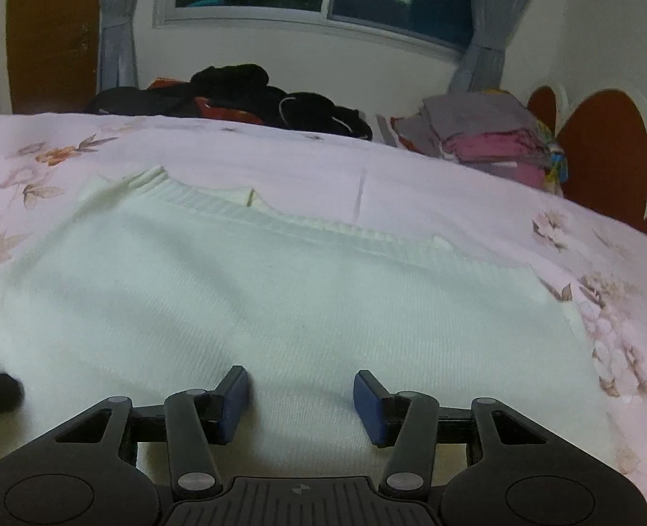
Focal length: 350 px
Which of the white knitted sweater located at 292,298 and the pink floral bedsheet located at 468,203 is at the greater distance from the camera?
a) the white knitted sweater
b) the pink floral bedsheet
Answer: b)
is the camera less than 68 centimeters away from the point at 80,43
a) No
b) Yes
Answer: a)
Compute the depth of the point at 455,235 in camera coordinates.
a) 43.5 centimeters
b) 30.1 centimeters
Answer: b)
